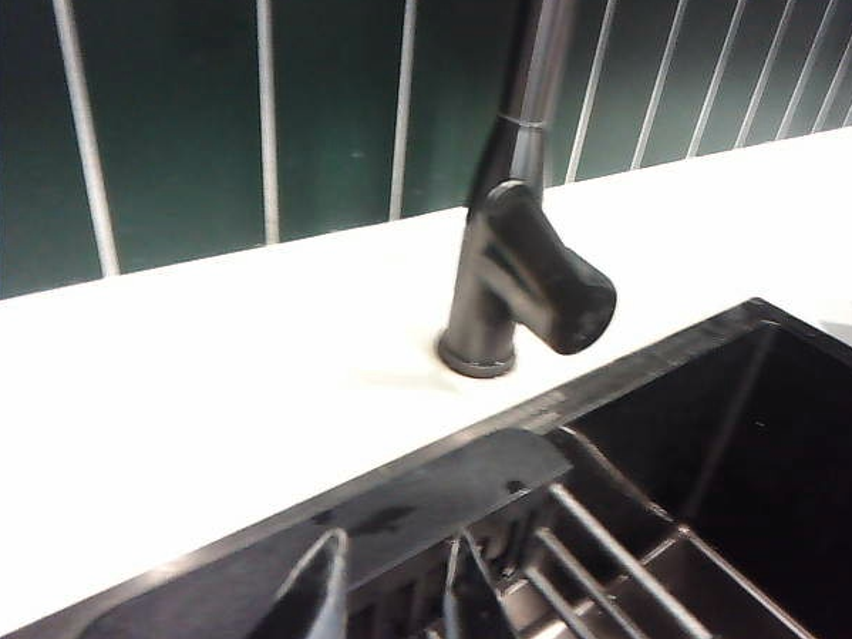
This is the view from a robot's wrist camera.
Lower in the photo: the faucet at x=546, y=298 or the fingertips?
the fingertips
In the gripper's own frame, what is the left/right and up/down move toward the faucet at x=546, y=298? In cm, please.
right by 4.4 / down by 5.4
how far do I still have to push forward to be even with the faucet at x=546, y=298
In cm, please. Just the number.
17.8
